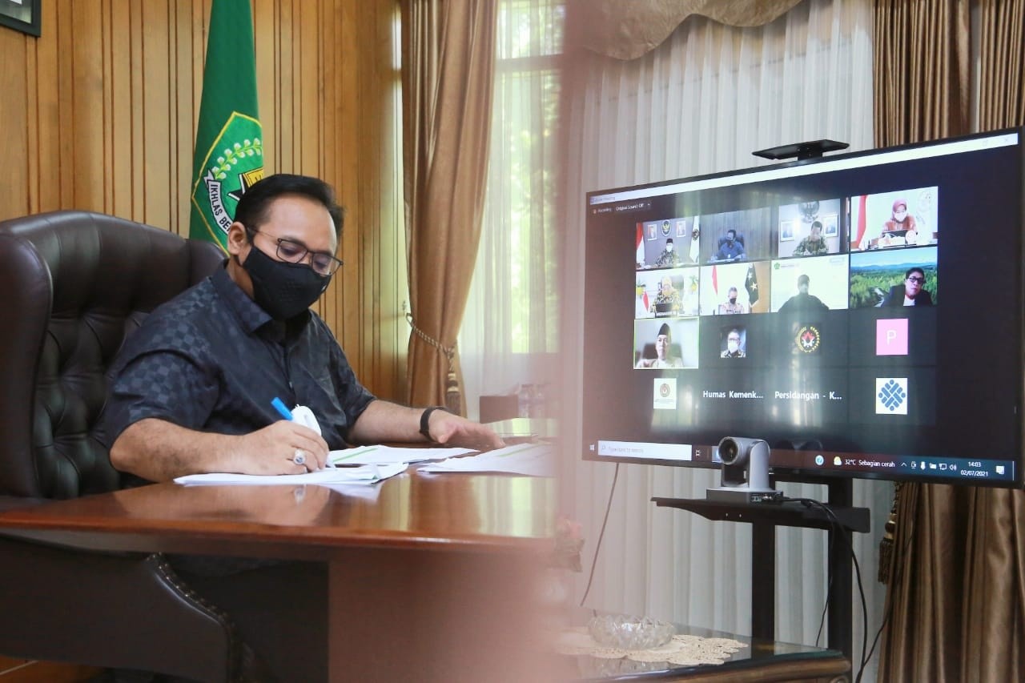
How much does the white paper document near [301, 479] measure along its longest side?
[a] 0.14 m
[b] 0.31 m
b
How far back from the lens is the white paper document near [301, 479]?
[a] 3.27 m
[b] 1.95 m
b
